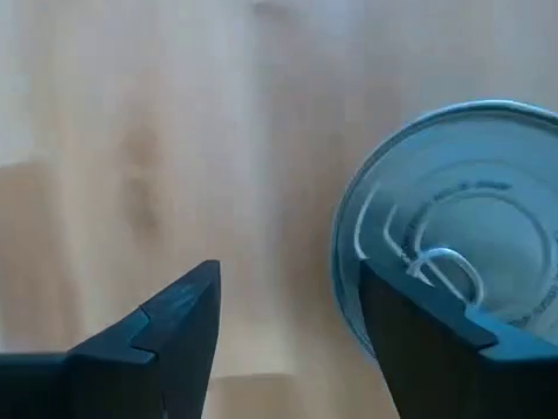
Question: Checking alignment with the silver-lidded tin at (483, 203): does the arm go left or right? Return JSON.
Answer: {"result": "right"}

Question: fingertips to the silver-lidded tin, forward component along the tool axis only in centimetres? Return JSON.
Answer: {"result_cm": 2.7}

